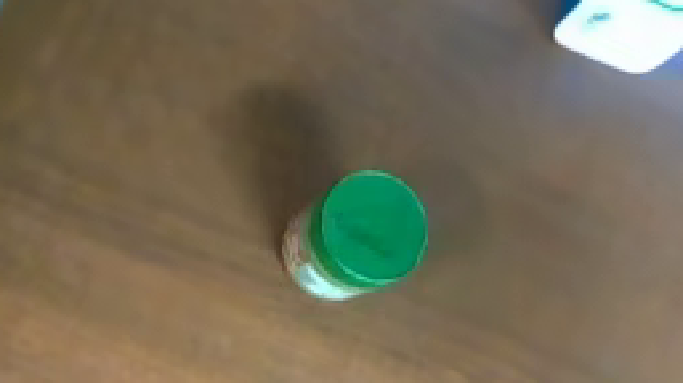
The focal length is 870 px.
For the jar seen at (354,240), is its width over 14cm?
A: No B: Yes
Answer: A
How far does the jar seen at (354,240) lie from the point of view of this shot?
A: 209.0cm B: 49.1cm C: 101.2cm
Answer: B
